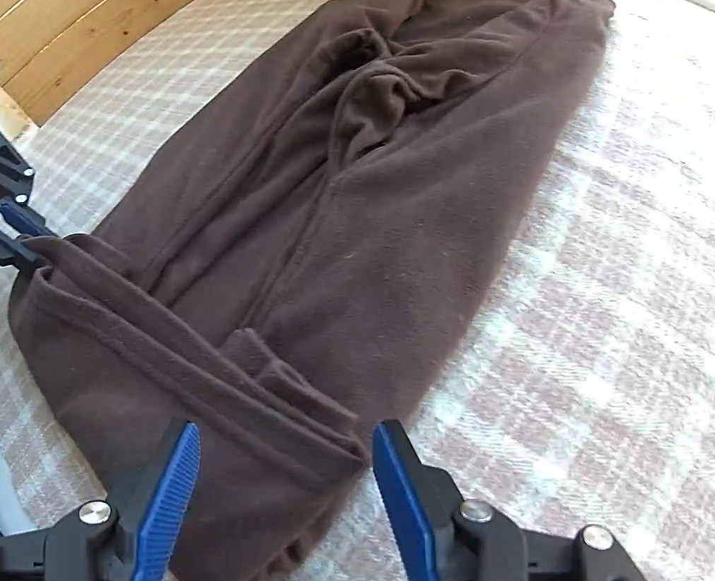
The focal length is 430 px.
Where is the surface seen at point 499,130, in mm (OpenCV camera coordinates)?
(76, -83, 208)

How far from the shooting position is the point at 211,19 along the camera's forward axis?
1.505 feet

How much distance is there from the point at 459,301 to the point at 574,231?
78 mm

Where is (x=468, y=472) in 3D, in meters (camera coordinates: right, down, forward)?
(0.047, 0.072, 0.161)

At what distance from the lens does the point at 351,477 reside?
0.492 feet

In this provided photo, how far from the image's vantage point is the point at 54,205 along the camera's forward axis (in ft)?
1.11

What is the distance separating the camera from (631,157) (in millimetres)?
209

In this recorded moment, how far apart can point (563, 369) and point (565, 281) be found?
4.3 centimetres

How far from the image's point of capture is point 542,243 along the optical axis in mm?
201

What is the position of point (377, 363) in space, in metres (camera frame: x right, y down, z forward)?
(0.008, 0.029, 0.173)

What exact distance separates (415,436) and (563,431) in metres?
0.06

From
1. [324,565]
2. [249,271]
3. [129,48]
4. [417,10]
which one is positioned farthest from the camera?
[129,48]

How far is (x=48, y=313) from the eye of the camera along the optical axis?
193mm

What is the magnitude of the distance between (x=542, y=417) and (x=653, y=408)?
54 millimetres

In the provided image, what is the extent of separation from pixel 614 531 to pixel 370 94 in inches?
9.53

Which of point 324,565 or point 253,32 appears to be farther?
point 253,32

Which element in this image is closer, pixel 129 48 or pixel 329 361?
pixel 329 361

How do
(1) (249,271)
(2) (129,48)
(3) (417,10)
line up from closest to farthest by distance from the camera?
(1) (249,271), (3) (417,10), (2) (129,48)

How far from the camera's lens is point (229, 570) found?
5.29 inches

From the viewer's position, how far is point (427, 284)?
7.13 inches

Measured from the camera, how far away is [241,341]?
0.18 m

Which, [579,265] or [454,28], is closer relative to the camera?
[579,265]

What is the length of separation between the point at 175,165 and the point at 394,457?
0.24 metres
